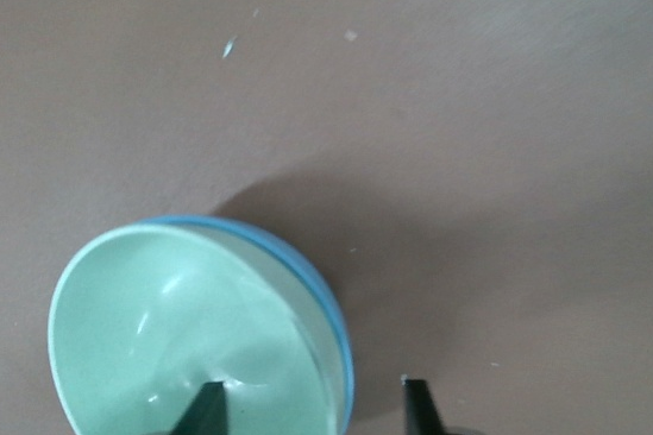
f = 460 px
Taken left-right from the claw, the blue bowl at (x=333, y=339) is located 6 mm to the right.
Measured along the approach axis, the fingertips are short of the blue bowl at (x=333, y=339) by 18 mm.
